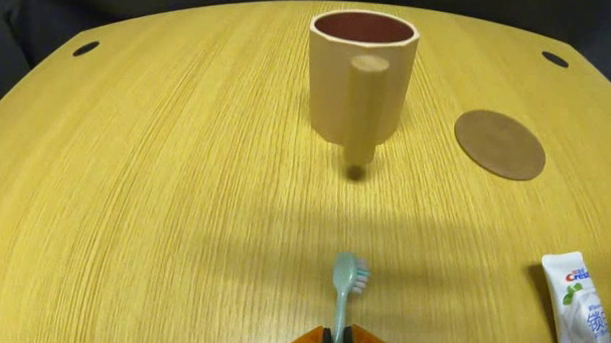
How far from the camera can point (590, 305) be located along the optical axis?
105mm

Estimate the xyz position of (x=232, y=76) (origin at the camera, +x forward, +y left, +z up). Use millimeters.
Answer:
(301, 75, 108)

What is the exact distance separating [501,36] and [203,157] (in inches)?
19.29

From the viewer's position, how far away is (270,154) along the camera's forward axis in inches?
8.90

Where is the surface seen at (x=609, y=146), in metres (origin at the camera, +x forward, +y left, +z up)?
(0.233, -0.335, 0.044)

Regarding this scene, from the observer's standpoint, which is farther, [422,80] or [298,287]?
[422,80]

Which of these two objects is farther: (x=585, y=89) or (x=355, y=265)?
(x=585, y=89)

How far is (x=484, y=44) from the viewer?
0.37 metres

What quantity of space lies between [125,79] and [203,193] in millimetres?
228

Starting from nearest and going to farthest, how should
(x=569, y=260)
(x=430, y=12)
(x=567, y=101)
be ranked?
(x=569, y=260), (x=567, y=101), (x=430, y=12)

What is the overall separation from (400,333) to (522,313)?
79 mm

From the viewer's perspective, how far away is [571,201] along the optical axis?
0.615 feet

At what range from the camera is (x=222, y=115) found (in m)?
0.26

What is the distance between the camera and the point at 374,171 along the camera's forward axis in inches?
8.38

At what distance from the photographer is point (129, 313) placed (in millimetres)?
148

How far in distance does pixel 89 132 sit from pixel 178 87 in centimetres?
10.3

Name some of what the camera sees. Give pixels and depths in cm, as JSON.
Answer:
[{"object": "pale green toothbrush", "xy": [346, 282], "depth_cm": 15.0}, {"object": "tan handled cup", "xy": [362, 75], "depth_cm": 14.9}]

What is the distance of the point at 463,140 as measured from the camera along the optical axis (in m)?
0.23
